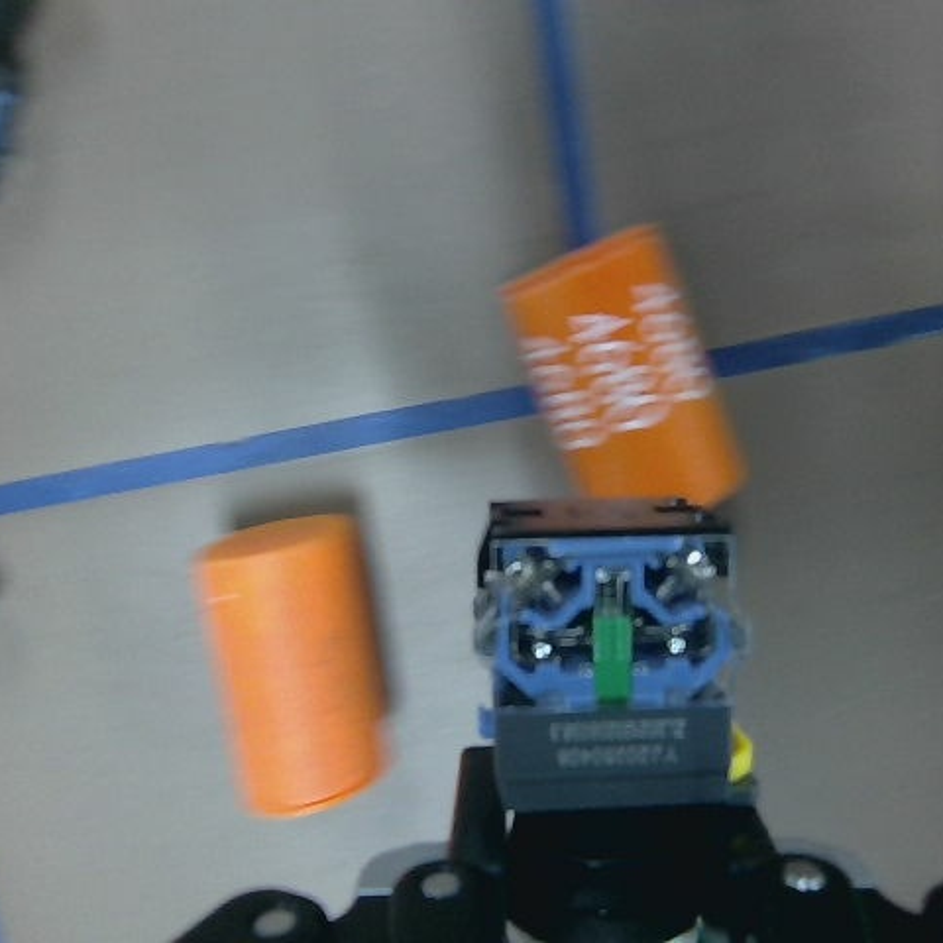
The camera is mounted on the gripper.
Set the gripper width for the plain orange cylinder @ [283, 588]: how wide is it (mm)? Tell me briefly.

The plain orange cylinder @ [283, 588] measures 48 millimetres across.

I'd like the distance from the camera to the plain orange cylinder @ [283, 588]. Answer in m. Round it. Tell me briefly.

The range from the camera to the plain orange cylinder @ [283, 588] is 0.27 metres.

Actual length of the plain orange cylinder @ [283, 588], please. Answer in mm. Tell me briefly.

Measured end to end, the plain orange cylinder @ [283, 588] is approximately 88 millimetres.

